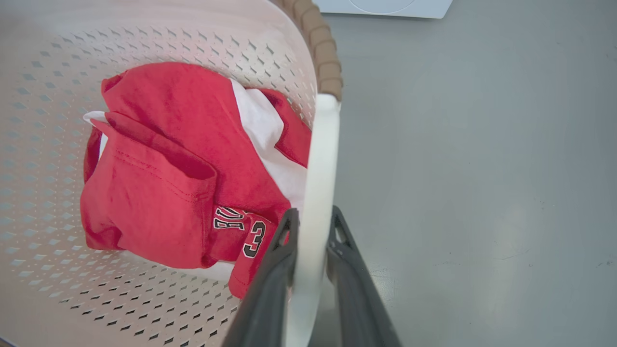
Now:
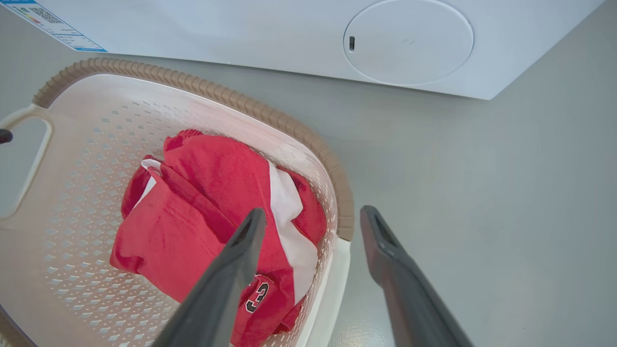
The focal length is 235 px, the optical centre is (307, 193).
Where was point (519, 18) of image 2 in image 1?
out of view
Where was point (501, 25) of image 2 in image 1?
out of view
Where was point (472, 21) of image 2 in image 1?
out of view
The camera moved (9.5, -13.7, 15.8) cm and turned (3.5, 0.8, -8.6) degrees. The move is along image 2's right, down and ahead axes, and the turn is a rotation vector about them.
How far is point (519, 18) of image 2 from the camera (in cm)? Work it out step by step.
Match in image 1: out of view, so can't triangulate
Estimated depth ~ 14.1 cm
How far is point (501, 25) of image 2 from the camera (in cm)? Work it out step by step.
Match in image 1: out of view, so can't triangulate
Estimated depth ~ 15.1 cm
